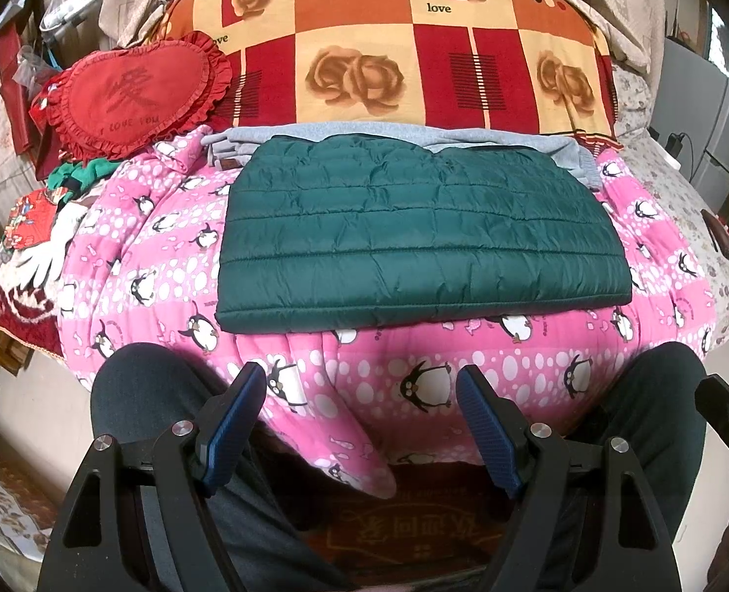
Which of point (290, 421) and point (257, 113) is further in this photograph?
point (257, 113)

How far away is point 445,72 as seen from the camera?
0.506 metres

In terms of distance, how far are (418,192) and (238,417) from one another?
24.6 cm

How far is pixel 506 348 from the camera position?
285 mm

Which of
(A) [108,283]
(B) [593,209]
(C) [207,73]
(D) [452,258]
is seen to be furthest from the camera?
(C) [207,73]

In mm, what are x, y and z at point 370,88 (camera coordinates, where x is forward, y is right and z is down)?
(524, 15, -431)

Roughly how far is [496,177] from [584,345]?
221 millimetres

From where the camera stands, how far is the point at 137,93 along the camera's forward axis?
39.3 centimetres

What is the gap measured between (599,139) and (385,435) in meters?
0.788

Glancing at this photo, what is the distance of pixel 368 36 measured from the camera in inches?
18.63

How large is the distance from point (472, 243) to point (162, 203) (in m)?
0.531

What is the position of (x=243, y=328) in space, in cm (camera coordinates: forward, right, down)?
(25.5, -10.9, 3.0)

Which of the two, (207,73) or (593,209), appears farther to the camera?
(207,73)

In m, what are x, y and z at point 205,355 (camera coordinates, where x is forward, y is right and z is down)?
(0.278, -0.164, 0.061)

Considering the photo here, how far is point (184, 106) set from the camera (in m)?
0.476

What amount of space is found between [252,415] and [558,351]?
0.320m

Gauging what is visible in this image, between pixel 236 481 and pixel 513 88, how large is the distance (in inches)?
32.28

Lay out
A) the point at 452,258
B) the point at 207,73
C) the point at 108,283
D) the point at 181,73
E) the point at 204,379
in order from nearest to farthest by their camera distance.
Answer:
the point at 452,258 < the point at 204,379 < the point at 108,283 < the point at 181,73 < the point at 207,73

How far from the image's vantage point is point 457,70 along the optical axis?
0.503 meters

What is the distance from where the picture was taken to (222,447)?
0.068 meters

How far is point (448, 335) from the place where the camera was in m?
0.291

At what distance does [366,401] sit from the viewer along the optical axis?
28.3 centimetres
